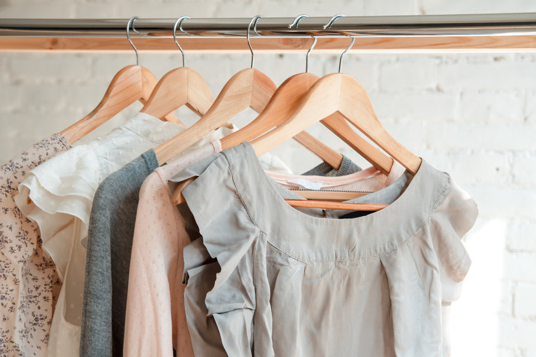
nearer to lens (the point at [144, 285] / the hanger hook @ [314, 42]): the point at [144, 285]
the round neckline @ [322, 227] to the sleeve @ [60, 199] straight line: 15 inches
sensor-to-round neckline @ [322, 227] distance: 37 inches
Euclidean distance the hanger hook @ [314, 42] to the point at [144, 285]: 18 inches
distance between the point at [171, 207] and the point at [286, 108]: 10 inches
camera-to-point at [228, 95] distance: 40 inches
depth of the sleeve @ [60, 199]: 36 inches
